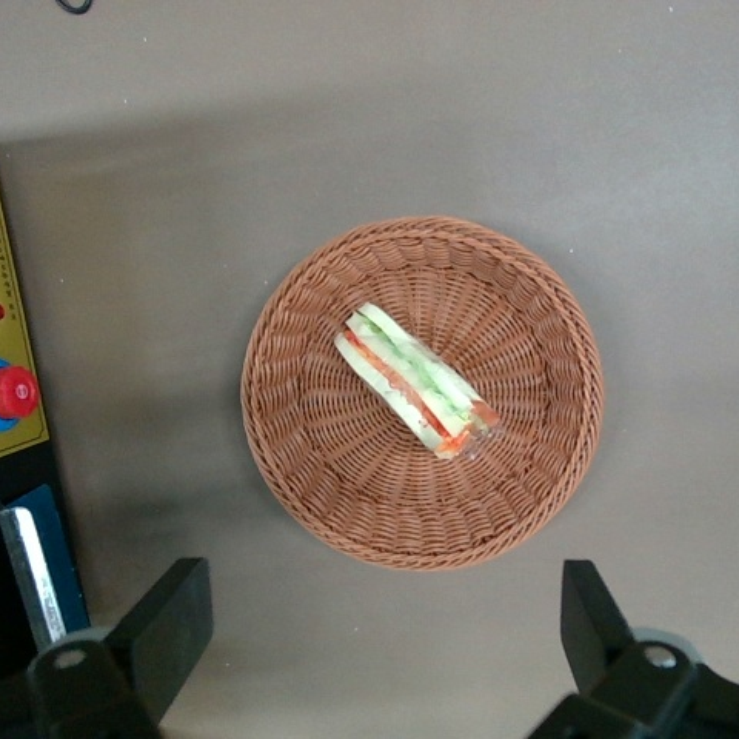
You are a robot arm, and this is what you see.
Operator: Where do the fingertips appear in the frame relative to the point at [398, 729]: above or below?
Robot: above
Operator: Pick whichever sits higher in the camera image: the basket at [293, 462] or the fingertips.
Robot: the basket at [293, 462]
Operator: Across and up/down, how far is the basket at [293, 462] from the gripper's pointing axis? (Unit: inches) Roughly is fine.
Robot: 4 left, 3 down
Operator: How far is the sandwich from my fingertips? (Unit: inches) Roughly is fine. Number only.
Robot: 12
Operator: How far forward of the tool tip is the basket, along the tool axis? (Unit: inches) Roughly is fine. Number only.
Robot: 14
